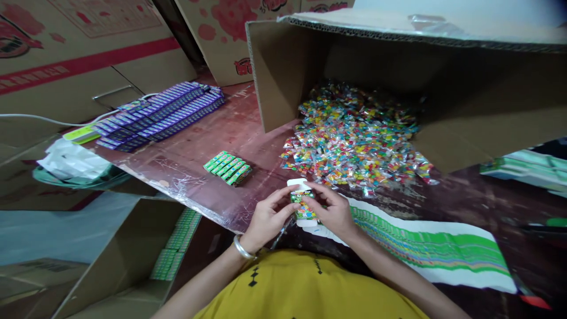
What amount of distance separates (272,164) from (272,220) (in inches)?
9.62

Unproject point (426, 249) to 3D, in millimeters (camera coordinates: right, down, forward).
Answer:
(306, 264, 304)

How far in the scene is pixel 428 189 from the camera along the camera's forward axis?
422 millimetres

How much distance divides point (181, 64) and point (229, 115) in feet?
1.548

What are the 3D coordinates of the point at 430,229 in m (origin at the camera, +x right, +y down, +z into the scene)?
(0.336, 0.222, 0.325)

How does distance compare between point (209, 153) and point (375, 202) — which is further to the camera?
point (209, 153)

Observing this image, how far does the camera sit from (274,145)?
0.504 meters

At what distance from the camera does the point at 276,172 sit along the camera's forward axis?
44.3cm

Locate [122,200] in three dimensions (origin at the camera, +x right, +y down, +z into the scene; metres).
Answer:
(-1.320, 0.444, 1.116)

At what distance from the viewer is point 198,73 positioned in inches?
30.67

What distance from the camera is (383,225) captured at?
0.340 metres

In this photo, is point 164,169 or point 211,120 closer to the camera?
point 164,169

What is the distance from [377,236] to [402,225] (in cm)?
7.2

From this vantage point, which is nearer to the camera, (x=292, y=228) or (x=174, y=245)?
(x=292, y=228)

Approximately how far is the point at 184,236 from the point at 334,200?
43.89 inches

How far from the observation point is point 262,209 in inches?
10.08

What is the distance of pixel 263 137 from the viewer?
0.527 metres

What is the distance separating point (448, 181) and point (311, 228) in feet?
1.568

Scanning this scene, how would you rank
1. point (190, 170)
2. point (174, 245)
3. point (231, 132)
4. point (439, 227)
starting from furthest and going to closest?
point (174, 245) → point (231, 132) → point (190, 170) → point (439, 227)

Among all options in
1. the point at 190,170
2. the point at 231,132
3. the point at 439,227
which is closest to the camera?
the point at 439,227

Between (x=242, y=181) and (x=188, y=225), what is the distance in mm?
840

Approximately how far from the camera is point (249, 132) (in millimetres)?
540

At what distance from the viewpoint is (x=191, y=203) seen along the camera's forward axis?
0.382 meters
